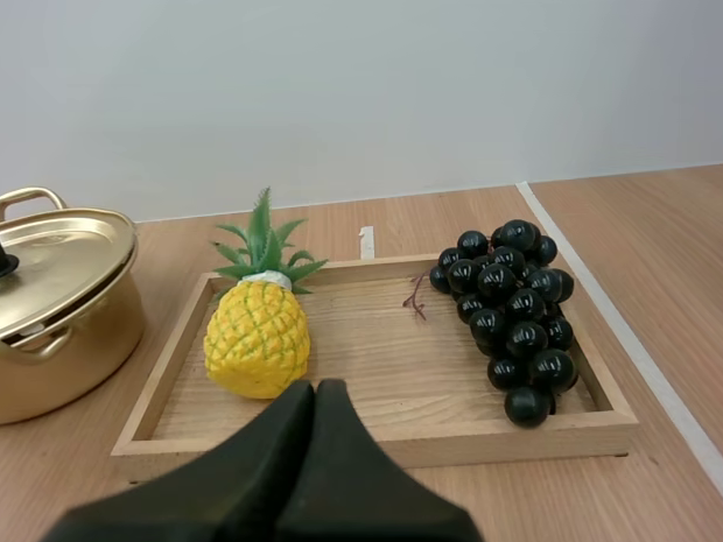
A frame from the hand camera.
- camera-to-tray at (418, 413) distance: 9.8 inches.
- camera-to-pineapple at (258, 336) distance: 9.3 inches.
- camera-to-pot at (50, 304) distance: 10.1 inches.
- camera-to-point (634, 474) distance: 8.4 inches.
